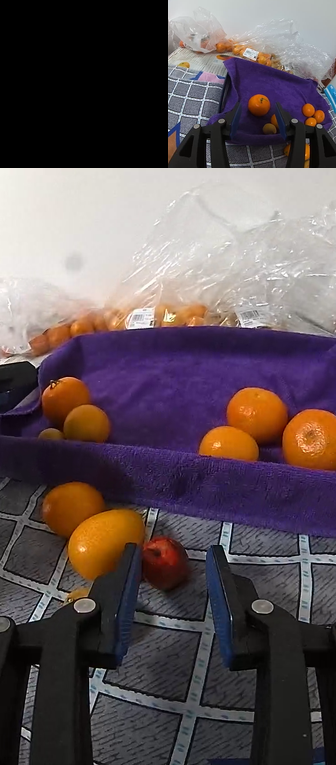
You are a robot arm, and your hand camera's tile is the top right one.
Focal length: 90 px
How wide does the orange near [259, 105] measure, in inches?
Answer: Around 1.6 inches across.
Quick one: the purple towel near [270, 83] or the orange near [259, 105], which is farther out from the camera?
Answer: The purple towel.
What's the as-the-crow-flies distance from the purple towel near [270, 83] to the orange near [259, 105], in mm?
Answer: 130 millimetres
